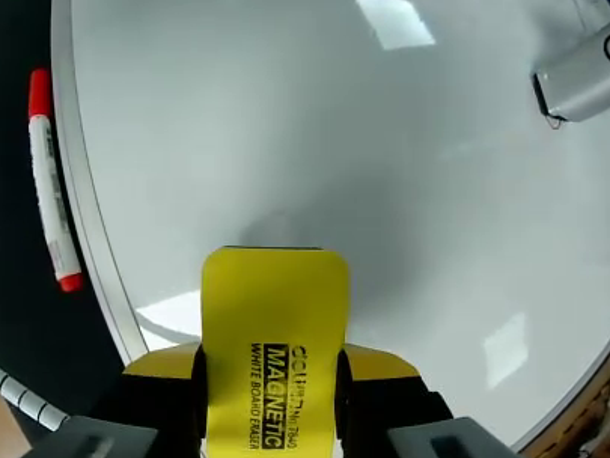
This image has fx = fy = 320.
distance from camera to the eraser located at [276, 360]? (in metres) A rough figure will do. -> about 0.10 m
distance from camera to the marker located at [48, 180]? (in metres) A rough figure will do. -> about 0.14 m
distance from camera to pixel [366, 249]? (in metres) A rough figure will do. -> about 0.16 m
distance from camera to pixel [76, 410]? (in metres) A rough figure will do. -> about 0.14 m
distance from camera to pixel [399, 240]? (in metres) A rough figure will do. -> about 0.17 m
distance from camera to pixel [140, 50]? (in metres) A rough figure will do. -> about 0.15 m
